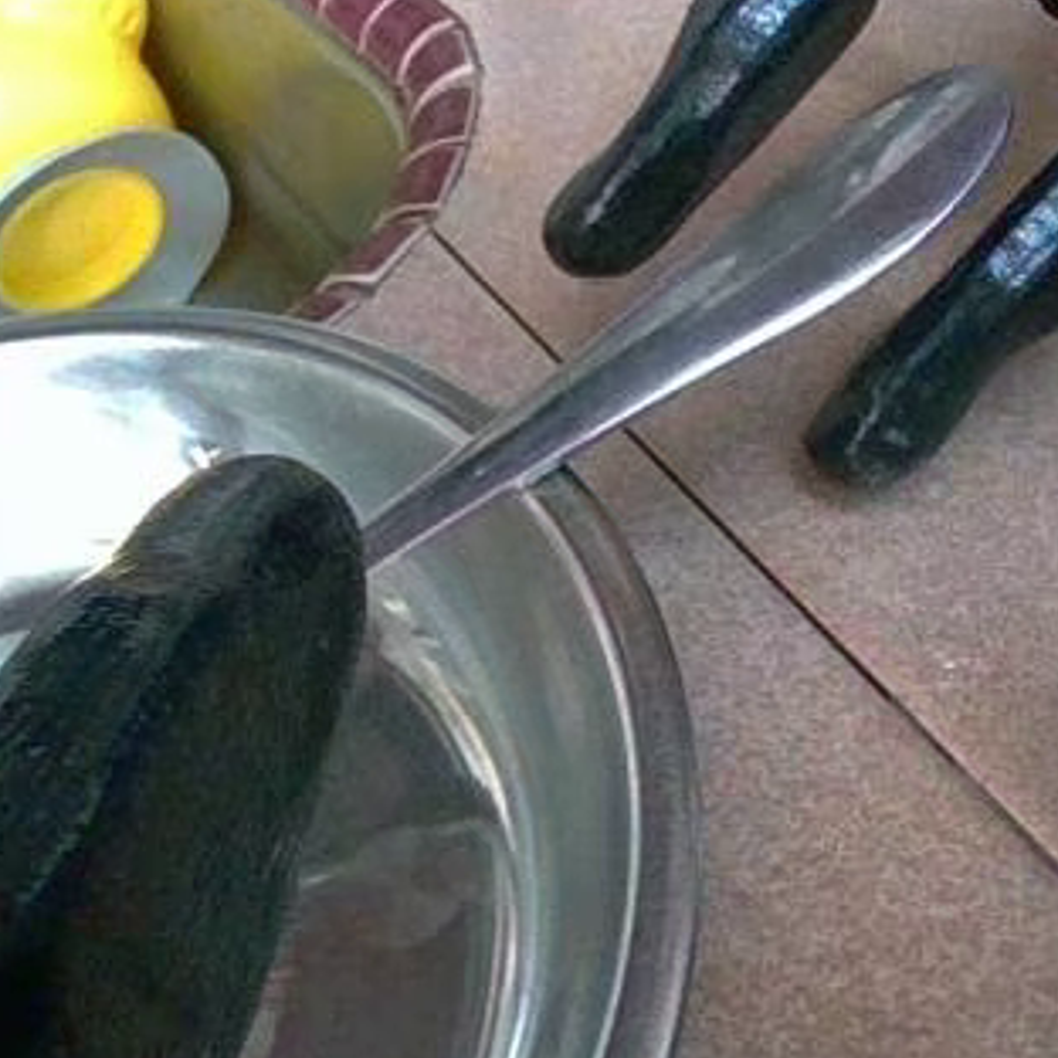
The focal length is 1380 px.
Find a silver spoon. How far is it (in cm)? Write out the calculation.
Location: (896, 174)
Endpoints: (505, 493), (1004, 86)
Size in the image = sqrt((1004 - 505)^2 + (493 - 86)^2) = 644 px
True size ≈ 7.7 cm
Depth = focal length * true size / size in the image = 1380 * 7.7 / 644 = 16.5 cm
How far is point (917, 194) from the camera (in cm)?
15.6
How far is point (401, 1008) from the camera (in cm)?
13.7
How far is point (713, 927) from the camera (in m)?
0.14
